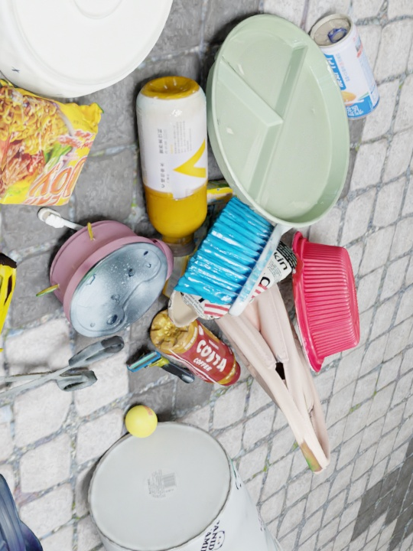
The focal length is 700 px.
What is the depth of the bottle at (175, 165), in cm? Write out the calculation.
Endpoints: (170, 75), (177, 254)
Physical size ≈ 18.4 cm
Size in the image = √((177 - 170)² + (254 - 75)²) = 179 px
Distance = focal length × physical size / size in the image = 700 × 18.4 / 179 = 72.0 cm
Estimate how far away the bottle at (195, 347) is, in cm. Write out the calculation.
Endpoints: (152, 319), (240, 374)
Physical size ≈ 13.2 cm
Size in the image = √((240 - 152)² + (374 - 319)²) = 104 px
Distance = focal length × physical size / size in the image = 700 × 13.2 / 104 = 88.8 cm
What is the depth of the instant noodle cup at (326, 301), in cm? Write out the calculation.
Endpoints: (300, 232), (317, 372)
Physical size ≈ 19.0 cm
Size in the image = √((317 - 300)² + (372 - 232)²) = 141 px
Distance = focal length × physical size / size in the image = 700 × 19.0 / 141 = 94.3 cm
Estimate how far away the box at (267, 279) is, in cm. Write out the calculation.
Endpoints: (169, 317), (296, 258)
Physical size ≈ 16.3 cm
Size in the image = √((296 - 169)² + (317 - 258)²) = 140 px
Distance = focal length × physical size / size in the image = 700 × 16.3 / 140 = 81.5 cm
